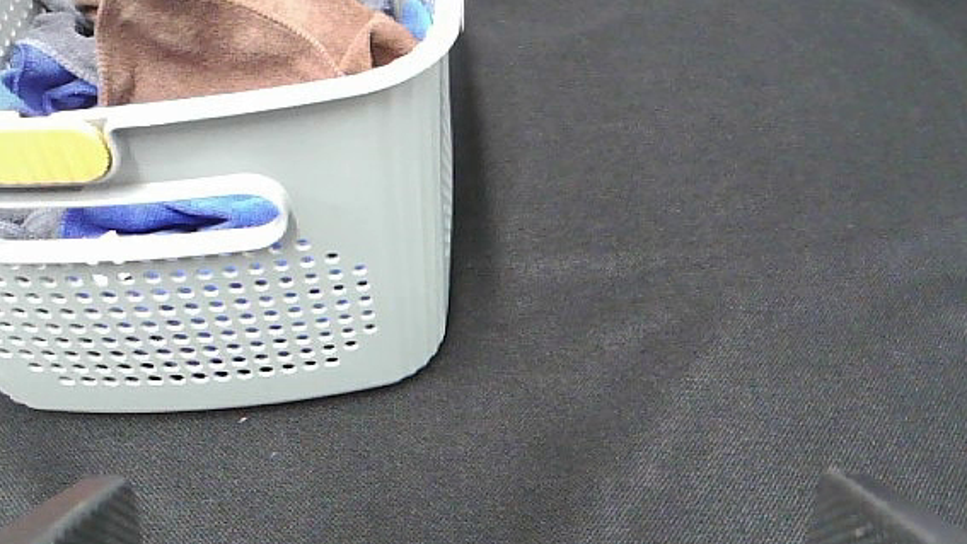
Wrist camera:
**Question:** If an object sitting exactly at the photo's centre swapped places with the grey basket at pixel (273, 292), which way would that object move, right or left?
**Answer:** left

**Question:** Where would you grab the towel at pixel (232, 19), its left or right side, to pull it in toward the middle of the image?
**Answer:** right

